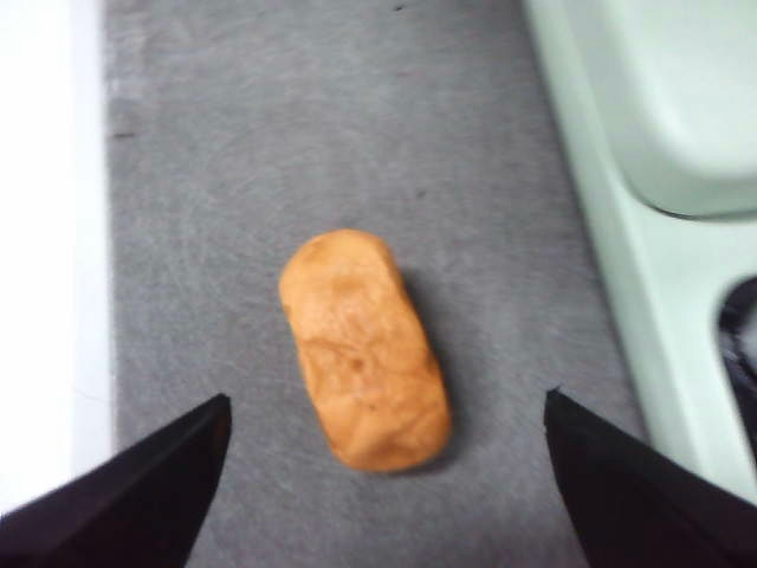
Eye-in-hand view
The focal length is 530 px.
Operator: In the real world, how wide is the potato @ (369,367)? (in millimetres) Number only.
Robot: 45
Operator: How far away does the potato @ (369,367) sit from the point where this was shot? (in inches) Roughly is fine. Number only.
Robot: 7
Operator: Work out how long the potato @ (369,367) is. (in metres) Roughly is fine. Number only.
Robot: 0.09
